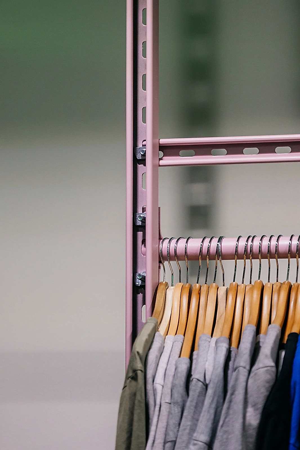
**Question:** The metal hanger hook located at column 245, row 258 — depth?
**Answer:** Maybe 924 millimeters.

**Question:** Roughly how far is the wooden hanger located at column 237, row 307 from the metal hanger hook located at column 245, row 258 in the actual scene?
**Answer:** Somewhere around 73 millimeters.

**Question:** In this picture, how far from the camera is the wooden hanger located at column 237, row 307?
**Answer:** Maybe 889 millimeters.

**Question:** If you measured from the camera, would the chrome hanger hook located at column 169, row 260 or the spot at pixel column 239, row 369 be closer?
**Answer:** The spot at pixel column 239, row 369, I think.

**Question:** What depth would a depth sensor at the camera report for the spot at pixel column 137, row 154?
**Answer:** About 947 millimeters from the camera.

